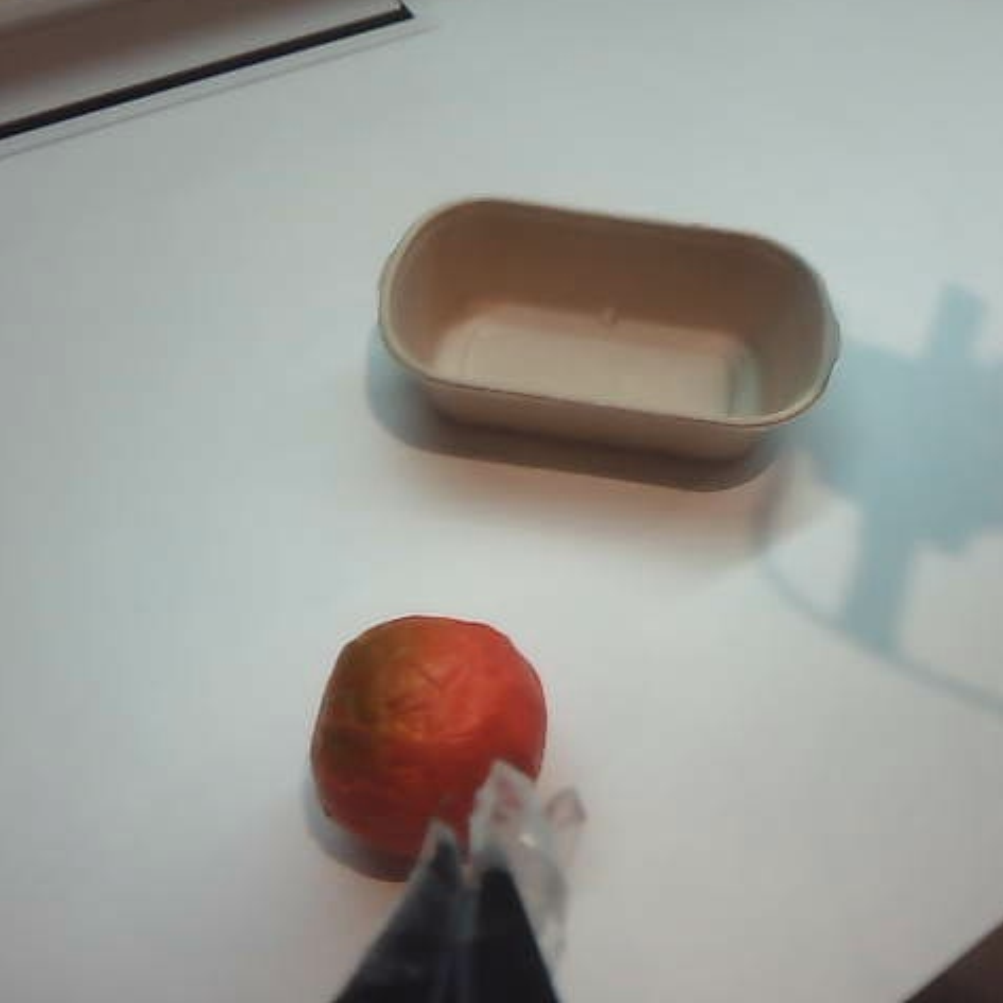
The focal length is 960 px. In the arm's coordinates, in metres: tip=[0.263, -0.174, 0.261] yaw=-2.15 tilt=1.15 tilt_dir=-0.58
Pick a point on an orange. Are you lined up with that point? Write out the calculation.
Orange: pixel (429, 696)
Where the gripper would land if it went straight down: below the image
Gap right in the image ≈ -0.029 m
Gap up in the image ≈ 0.095 m
Image right, in the arm's axes = (cos(yaw), sin(yaw)) = (cos(-2.15), sin(-2.15)) = (-0.547, -0.837)
Image up, in the arm's axes = (-sin(yaw), cos(yaw)) = (0.837, -0.547)
Move = gap right × image right + gap up × image up = -0.029 × (-0.547, -0.837) + 0.095 × (0.837, -0.547) = (0.095, -0.028) m
New position = tip + move = (0.263, -0.174) + (0.095, -0.028) = (0.358, -0.202) m
Length of the move = √(0.095² + (-0.028)²) = 0.099 m
Lined up (within 0.02 m)? 0.099 ≥ 0.02, so no
